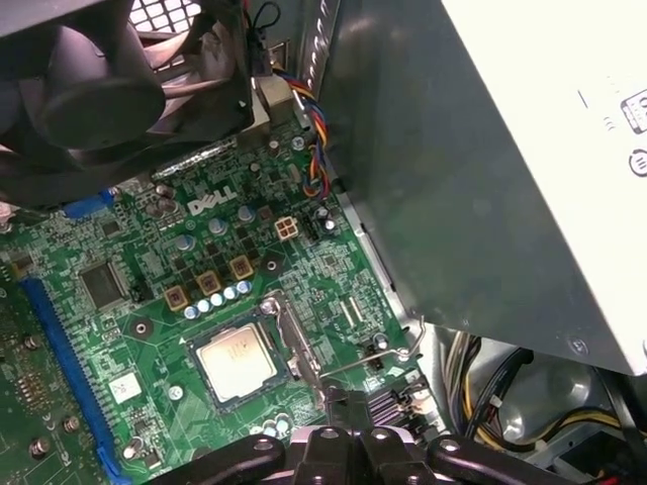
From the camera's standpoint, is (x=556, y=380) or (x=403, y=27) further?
(x=556, y=380)

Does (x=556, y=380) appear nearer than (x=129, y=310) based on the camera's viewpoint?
No

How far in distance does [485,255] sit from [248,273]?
12.6 cm

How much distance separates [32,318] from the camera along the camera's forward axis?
188 mm

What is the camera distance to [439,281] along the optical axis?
167 millimetres

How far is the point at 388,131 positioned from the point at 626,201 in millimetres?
80

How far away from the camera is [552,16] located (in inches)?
3.60

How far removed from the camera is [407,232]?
0.176 metres

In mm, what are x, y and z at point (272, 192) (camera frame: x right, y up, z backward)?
(-29, 31, -224)

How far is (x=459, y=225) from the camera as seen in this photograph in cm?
12.9

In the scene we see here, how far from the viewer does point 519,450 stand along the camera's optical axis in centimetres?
21.0

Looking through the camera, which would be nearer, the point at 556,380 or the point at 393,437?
the point at 393,437

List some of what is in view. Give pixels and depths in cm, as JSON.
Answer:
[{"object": "green motherboard", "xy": [153, 333], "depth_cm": 20.9}]

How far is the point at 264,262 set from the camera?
220 millimetres

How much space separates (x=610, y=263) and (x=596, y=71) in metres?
0.045

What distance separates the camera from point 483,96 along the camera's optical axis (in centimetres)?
9.1

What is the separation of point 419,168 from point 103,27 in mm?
100

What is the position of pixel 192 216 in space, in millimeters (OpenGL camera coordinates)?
(-72, 17, -218)
